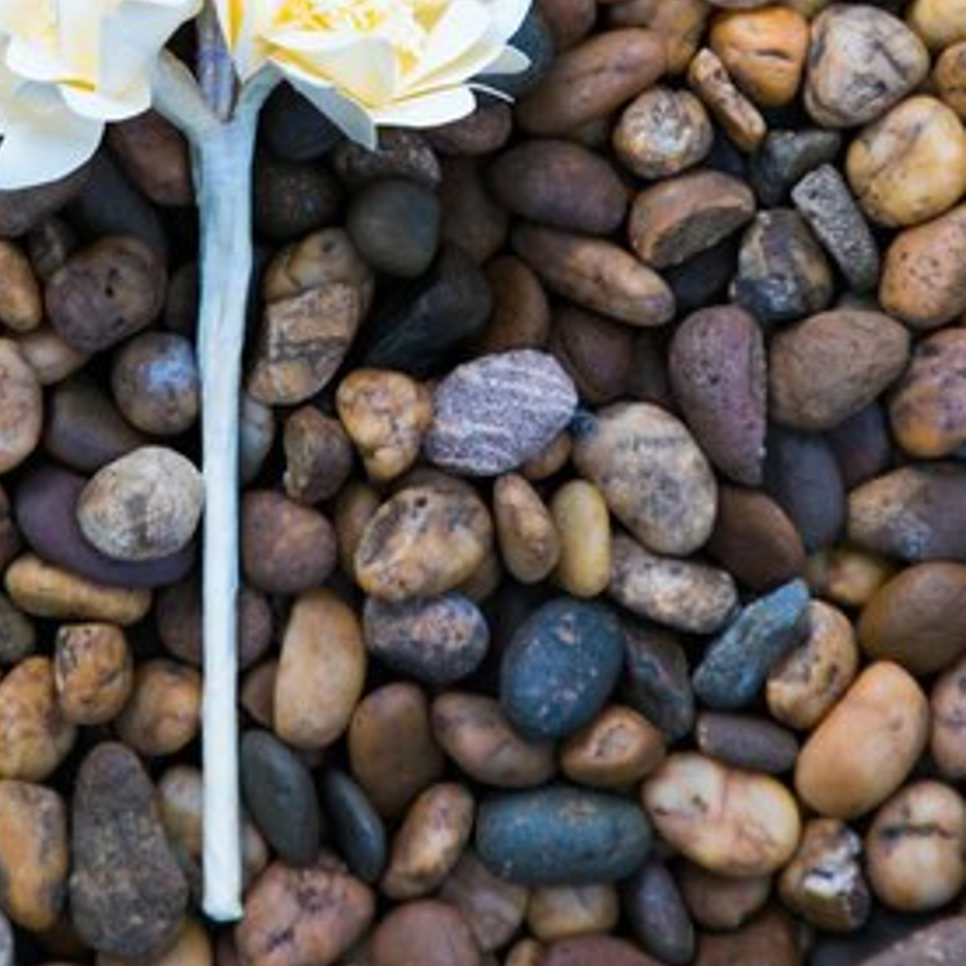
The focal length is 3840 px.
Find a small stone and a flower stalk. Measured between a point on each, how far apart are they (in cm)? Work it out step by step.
Small stone: pixel (120, 859), depth ≈ 55.6 cm
Flower stalk: pixel (222, 474), depth ≈ 55.9 cm
Difference in the image plane ≈ 5.7 cm
Depth difference = 55.9 - 55.6 = 0.3 cm
Straight-line distance = √(difference in the image plane² + depth difference²) = √(5.7² + 0.3²) = 5.7 cm
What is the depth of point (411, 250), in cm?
56.5
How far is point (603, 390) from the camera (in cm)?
56.9
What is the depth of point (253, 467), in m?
0.57
